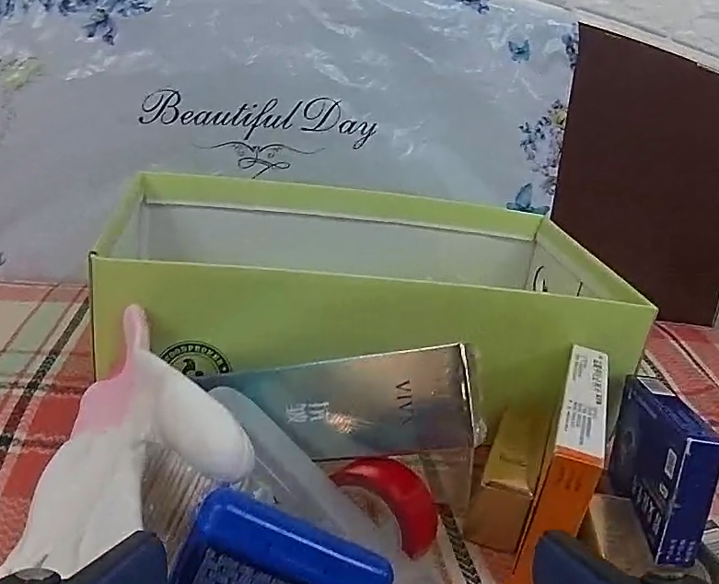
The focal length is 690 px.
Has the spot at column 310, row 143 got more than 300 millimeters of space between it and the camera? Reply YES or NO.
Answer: YES
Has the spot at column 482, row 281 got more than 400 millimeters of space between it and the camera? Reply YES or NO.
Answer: YES
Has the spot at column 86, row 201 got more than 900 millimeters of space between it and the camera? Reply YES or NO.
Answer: NO
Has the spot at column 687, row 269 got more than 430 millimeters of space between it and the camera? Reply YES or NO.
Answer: YES
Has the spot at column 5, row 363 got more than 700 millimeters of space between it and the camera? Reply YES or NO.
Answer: NO
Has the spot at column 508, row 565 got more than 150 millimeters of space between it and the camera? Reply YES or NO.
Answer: YES
